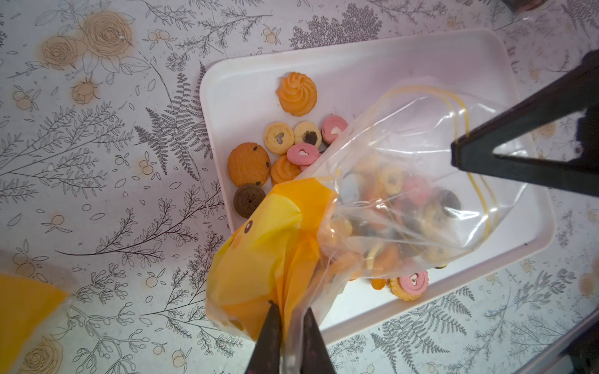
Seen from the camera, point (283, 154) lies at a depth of 21 cm.
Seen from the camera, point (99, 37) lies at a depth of 19 cm.
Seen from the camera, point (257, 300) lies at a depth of 9 cm.
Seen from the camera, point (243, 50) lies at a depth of 22 cm.
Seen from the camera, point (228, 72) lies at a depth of 21 cm.
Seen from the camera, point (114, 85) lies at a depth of 19 cm.
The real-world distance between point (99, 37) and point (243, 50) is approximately 13 cm.
